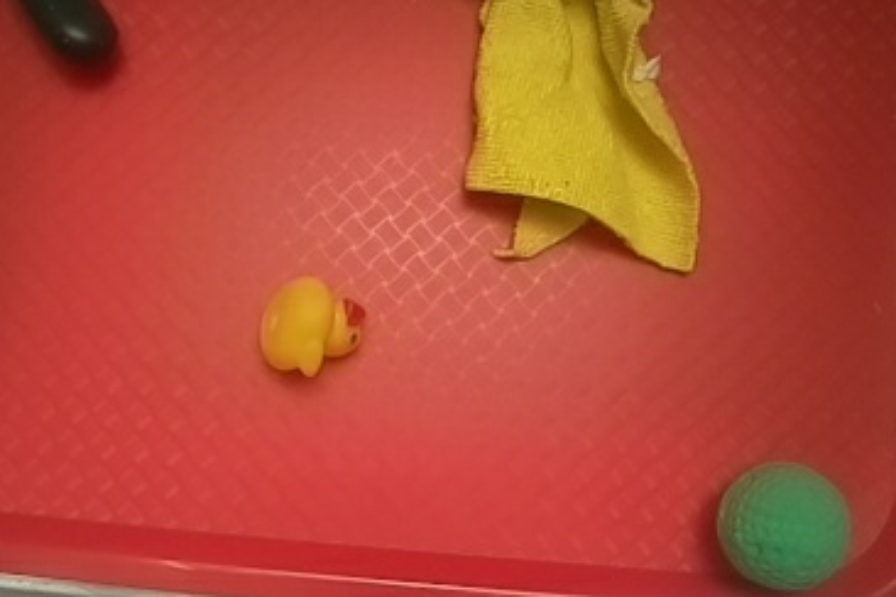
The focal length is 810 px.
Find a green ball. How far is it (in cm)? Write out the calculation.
Pixel: (787, 527)
Edge pixels: (718, 527), (850, 527)
Apparent size = 850 - 718 = 132 px
Physical size ≈ 4.2 cm
Depth = focal length · physical size / apparent size = 810 · 4.2 / 132 = 25.8 cm
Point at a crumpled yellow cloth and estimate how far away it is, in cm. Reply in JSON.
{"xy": [576, 52], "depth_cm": 28.2}
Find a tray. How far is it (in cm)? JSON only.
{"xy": [104, 461], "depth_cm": 28.2}
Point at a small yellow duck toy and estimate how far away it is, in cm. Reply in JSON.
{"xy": [307, 329], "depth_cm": 26.8}
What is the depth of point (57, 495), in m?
0.281
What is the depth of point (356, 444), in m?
0.281
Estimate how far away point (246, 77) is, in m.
0.290
